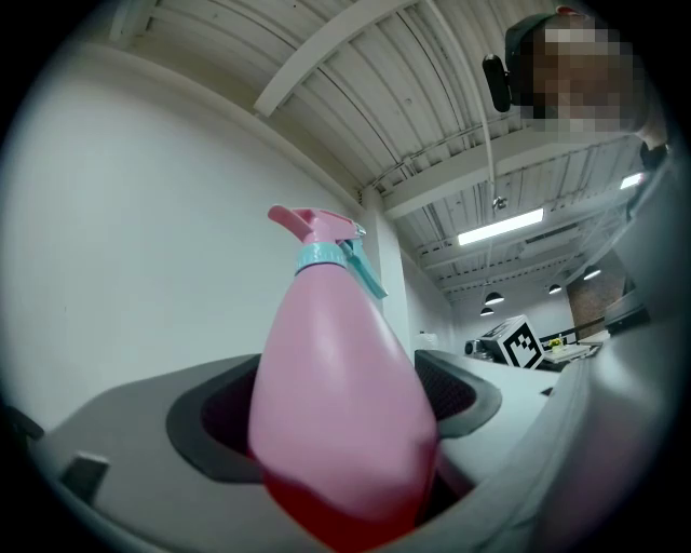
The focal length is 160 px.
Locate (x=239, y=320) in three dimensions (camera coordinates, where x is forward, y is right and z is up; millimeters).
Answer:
(800, -605, -247)

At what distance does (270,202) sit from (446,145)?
7.118ft

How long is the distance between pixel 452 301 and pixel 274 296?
20.193 ft

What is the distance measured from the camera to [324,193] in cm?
169.2

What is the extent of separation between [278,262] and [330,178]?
3.834 feet

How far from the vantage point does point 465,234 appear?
204.1cm

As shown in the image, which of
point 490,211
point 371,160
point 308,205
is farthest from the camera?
point 490,211

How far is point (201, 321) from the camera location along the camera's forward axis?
2.121 ft

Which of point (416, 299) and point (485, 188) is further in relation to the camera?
point (416, 299)

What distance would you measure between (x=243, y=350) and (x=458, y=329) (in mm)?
6163

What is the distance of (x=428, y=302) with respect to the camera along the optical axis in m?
3.686

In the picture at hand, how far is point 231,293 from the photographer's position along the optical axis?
80.3 centimetres

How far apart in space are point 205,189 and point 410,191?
2.206m

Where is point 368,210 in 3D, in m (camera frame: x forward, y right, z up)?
(1.991, 0.276, 0.850)

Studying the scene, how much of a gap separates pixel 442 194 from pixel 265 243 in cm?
211.2

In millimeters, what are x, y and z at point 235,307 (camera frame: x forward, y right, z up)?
(803, -625, -175)

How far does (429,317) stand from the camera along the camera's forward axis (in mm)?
3562

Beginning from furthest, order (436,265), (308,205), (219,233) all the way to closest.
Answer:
1. (436,265)
2. (308,205)
3. (219,233)

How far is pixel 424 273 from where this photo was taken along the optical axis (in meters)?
3.920

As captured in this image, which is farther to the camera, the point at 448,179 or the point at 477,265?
the point at 477,265

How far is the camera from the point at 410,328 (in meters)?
2.614

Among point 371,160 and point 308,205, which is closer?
point 308,205

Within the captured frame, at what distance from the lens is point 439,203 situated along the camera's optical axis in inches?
95.30
